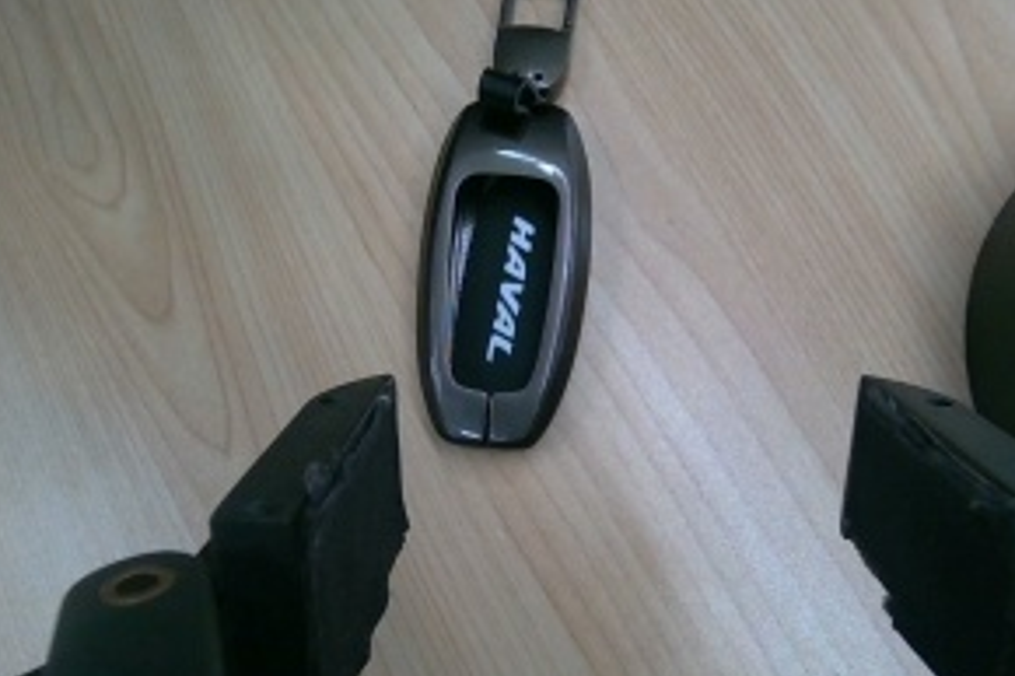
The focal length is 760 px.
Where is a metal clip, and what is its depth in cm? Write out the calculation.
Position in the image: (530, 47)
Edges: (500, 35), (569, 45)
Apparent size = √((569 − 500)² + (45 − 35)²) = 70 px
Real size ≈ 1.9 cm
Depth = focal length × real size / apparent size = 760 × 1.9 / 70 = 20.6 cm
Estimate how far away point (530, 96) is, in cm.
18.9
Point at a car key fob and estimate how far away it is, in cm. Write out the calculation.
Position in the image: (505, 250)
Edges: (427, 200), (584, 215)
Apparent size = √((584 − 427)² + (215 − 200)²) = 158 px
Real size ≈ 3.8 cm
Depth = focal length × real size / apparent size = 760 × 3.8 / 158 = 18.3 cm
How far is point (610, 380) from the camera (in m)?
0.194
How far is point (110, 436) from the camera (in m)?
0.191
